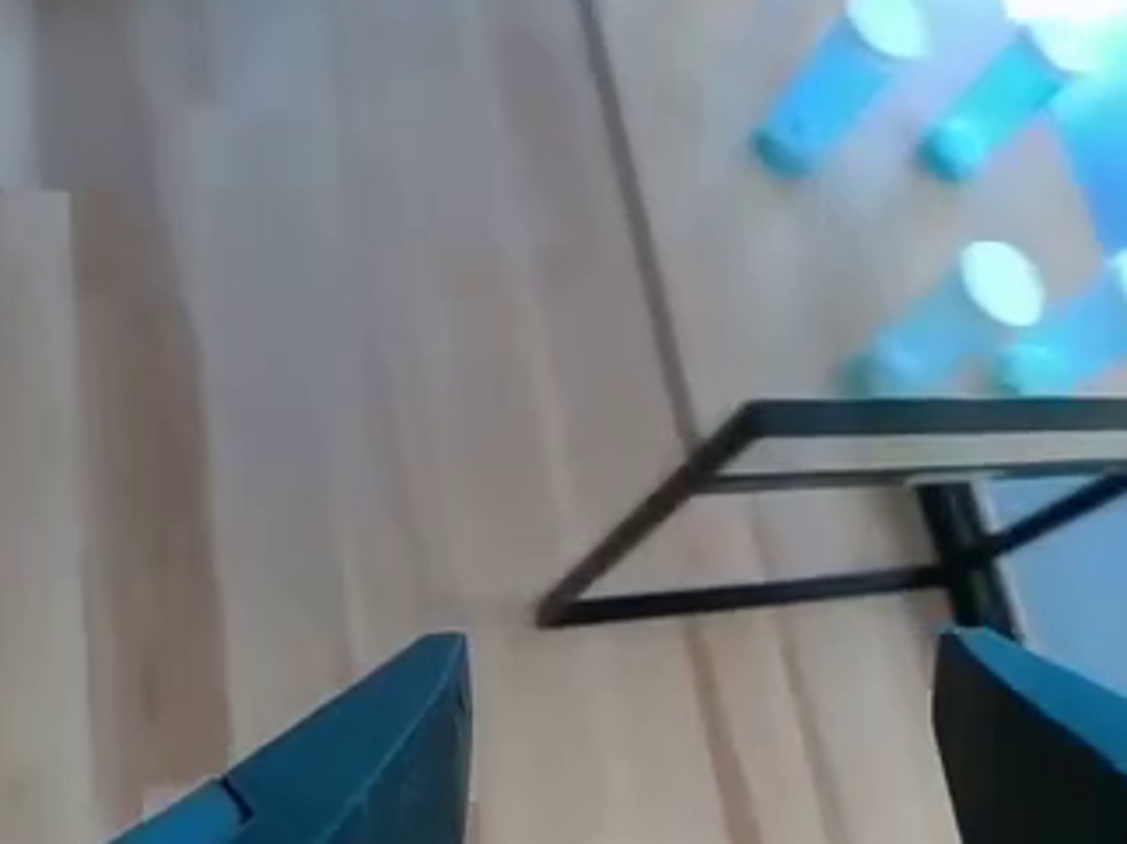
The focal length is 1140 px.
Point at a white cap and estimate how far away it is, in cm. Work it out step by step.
Pixel: (999, 274)
Edge pixels: (983, 243), (1024, 324)
Size in the image = √((1024 - 983)² + (324 - 243)²) = 91 px
Actual size ≈ 2.5 cm
Depth = focal length · actual size / size in the image = 1140 · 2.5 / 91 = 31.3 cm
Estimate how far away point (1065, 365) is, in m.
0.359
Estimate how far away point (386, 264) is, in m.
0.475
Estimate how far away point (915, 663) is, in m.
0.505
